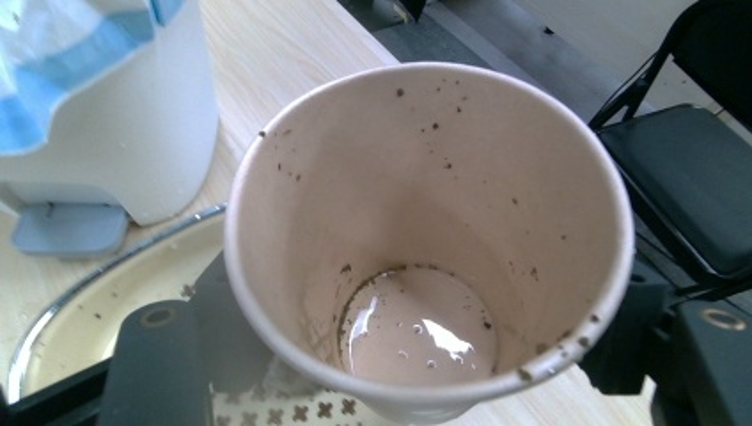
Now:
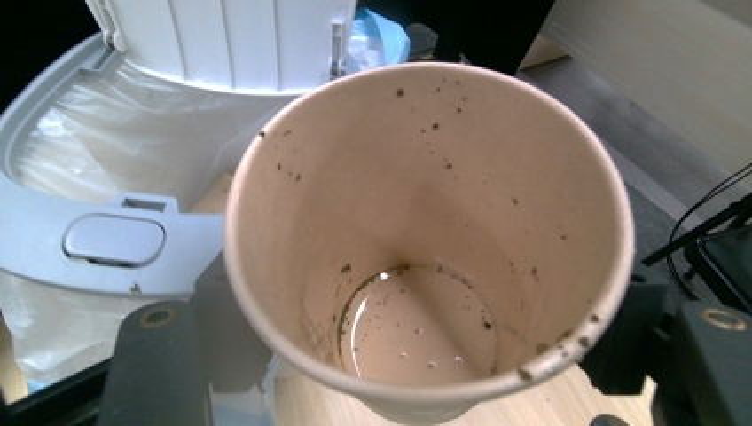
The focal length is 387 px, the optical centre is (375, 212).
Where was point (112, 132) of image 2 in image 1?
out of view
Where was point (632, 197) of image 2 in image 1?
hidden
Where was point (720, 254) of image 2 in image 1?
[615, 144]
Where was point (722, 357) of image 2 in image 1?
on the gripper
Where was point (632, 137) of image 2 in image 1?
[544, 64]
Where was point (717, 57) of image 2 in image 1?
out of view
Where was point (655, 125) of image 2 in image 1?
[564, 53]
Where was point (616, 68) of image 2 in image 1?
out of view
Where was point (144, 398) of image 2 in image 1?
on the gripper
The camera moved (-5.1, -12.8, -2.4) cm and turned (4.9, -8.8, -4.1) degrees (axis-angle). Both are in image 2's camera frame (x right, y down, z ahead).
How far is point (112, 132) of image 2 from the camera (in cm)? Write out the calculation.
Match in image 1: out of view, so can't triangulate
Depth ≈ 25.9 cm
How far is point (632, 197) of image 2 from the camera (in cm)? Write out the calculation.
Match in image 1: hidden, so can't triangulate
Depth ≈ 137.7 cm
